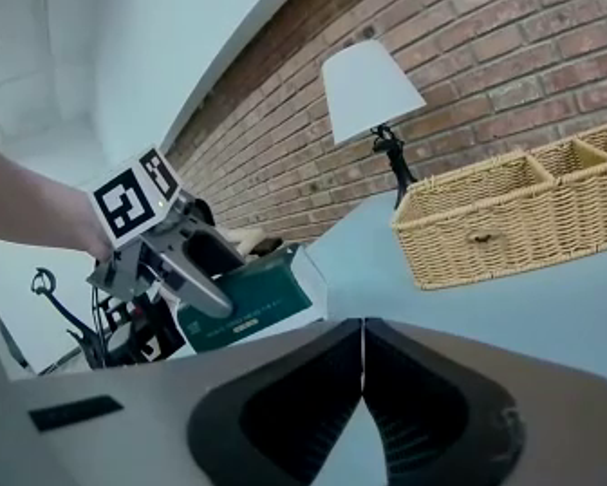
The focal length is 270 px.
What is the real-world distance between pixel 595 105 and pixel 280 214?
1192 mm

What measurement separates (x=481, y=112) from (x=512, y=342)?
54.4 cm

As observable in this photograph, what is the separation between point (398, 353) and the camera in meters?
0.085

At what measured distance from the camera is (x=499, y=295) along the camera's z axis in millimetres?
225

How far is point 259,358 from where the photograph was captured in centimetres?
8.5

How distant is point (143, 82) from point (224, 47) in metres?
1.015

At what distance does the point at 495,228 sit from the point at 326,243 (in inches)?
17.28

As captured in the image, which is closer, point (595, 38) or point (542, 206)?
point (542, 206)

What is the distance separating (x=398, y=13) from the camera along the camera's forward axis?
1.606 ft

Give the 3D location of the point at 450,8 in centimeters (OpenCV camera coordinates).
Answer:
(30.3, -51.2, 40.4)

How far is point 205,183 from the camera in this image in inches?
68.79

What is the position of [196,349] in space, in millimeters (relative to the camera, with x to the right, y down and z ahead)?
(-126, 124, 316)

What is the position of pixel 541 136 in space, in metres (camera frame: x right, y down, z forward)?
(0.506, -0.218, 0.418)

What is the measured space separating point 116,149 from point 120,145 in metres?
0.266

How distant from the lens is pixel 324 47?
0.684m

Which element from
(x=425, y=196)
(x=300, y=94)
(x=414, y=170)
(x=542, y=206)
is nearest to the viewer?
(x=542, y=206)

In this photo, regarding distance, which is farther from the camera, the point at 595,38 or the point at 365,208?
the point at 365,208

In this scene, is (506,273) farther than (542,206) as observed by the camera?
Yes

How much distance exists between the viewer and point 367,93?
1.481 feet

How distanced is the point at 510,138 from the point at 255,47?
0.915 meters

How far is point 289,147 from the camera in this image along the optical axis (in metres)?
1.007

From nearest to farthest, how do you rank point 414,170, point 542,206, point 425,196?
1. point 542,206
2. point 425,196
3. point 414,170

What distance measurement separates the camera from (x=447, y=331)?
23.1 cm
